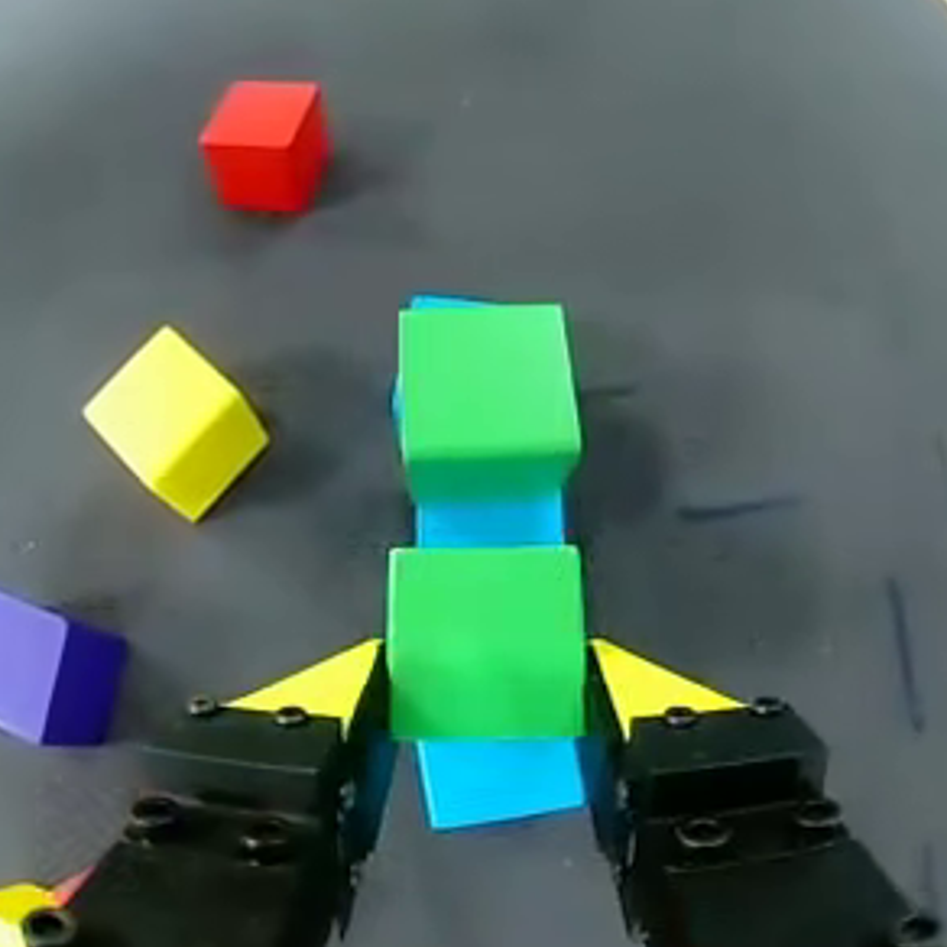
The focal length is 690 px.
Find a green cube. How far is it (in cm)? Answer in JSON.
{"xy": [484, 621], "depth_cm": 9.6}
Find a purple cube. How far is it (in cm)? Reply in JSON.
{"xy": [30, 669], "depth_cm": 11.2}
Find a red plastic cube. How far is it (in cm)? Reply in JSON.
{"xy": [264, 141], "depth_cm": 17.9}
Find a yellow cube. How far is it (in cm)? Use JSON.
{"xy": [170, 410], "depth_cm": 14.1}
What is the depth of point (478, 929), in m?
0.123
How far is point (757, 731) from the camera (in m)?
0.073
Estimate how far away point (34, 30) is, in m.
0.253
